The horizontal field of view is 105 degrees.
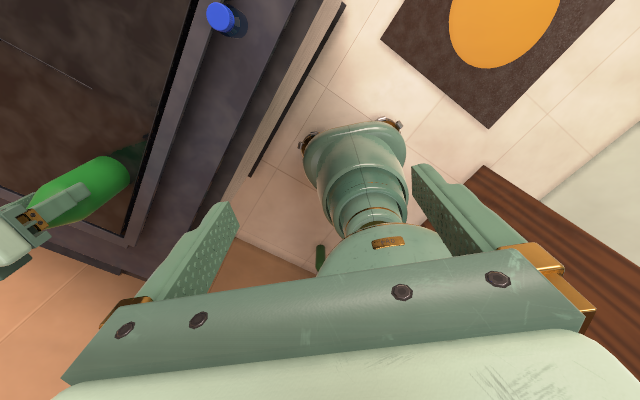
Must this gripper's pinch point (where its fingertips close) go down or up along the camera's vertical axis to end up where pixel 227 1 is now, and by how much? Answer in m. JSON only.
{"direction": "up", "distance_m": 0.272}

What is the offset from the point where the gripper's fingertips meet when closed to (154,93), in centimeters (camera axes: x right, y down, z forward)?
(-25.1, -16.0, 22.2)

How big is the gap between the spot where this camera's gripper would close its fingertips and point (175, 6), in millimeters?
357

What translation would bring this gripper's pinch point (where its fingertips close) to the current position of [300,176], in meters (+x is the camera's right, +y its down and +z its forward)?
(-0.112, -0.134, 1.267)

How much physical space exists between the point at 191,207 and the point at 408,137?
1135mm

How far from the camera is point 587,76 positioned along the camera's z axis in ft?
3.79

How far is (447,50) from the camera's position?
1.10 meters

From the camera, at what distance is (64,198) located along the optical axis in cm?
31.5

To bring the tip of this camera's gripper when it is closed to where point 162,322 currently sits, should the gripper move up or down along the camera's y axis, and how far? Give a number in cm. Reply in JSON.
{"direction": "down", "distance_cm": 3.3}

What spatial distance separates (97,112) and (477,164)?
1576 millimetres

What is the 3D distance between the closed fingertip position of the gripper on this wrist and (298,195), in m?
1.34

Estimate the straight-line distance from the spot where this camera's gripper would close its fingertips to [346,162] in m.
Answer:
0.71

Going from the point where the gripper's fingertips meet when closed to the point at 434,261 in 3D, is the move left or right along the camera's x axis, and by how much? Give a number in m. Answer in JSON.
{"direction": "right", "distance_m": 0.029}

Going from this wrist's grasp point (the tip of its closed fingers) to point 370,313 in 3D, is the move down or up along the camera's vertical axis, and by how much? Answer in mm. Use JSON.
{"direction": "down", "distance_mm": 26}

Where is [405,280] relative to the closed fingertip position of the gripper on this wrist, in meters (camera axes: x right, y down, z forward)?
(0.021, 0.021, -0.094)

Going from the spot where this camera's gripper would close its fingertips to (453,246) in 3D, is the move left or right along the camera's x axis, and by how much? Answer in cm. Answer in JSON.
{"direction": "right", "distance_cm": 5.4}

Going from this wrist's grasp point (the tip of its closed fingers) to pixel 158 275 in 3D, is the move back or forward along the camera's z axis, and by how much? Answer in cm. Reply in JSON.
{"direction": "back", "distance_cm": 5.1}

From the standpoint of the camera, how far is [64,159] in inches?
16.88

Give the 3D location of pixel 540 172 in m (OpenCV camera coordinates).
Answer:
(1.247, -0.155, 1.398)

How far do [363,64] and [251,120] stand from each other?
2.984ft
